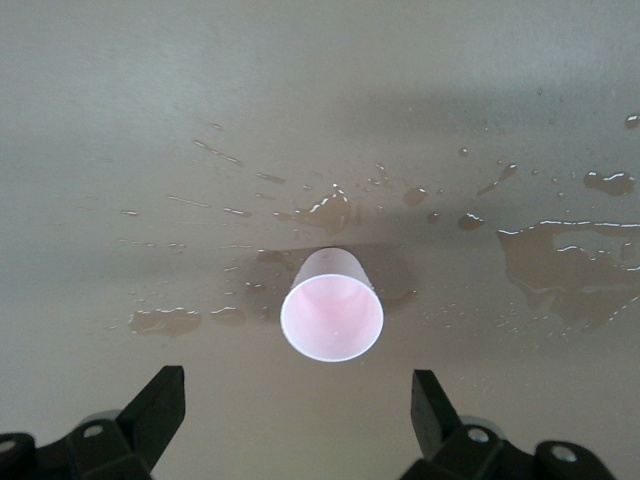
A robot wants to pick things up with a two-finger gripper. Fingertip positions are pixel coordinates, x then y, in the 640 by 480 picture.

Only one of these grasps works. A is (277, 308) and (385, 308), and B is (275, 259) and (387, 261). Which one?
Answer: A

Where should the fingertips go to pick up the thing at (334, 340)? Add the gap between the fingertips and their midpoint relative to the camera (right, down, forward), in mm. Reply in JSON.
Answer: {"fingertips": [[276, 303], [385, 297]], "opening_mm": 90, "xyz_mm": [7, 47, 320]}

